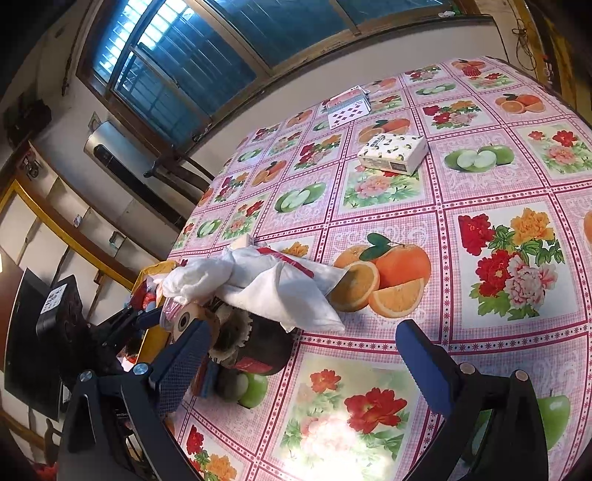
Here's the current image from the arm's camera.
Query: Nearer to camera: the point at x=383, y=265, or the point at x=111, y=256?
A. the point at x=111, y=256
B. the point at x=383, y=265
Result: B.
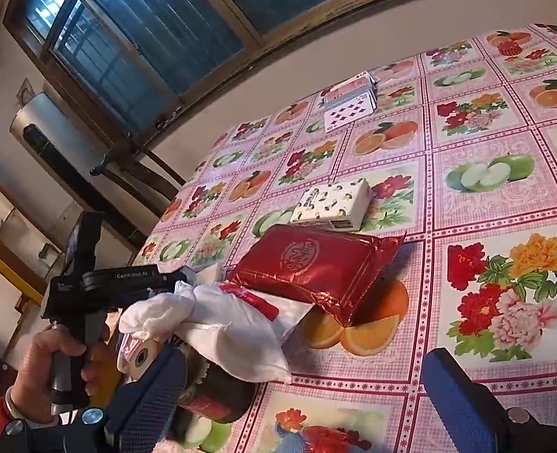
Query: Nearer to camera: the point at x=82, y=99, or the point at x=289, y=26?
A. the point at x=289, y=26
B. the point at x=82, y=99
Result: A.
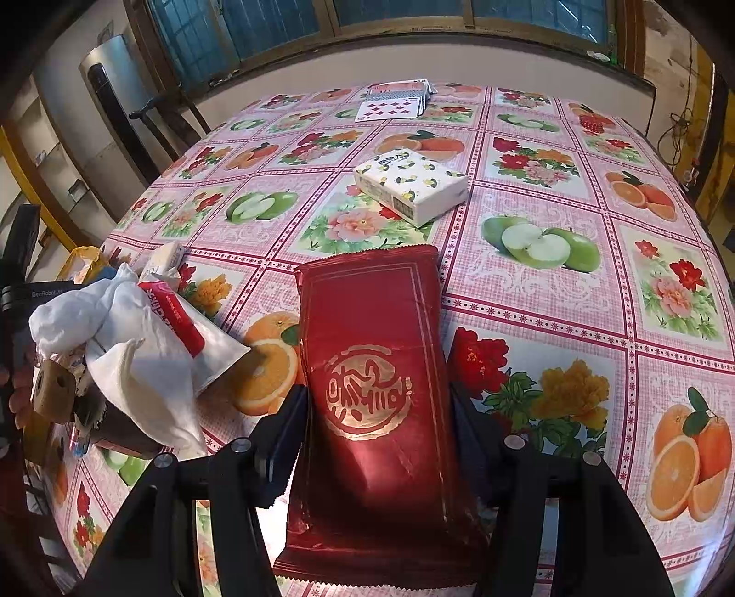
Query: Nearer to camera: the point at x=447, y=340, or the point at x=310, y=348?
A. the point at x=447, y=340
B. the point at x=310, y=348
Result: B.
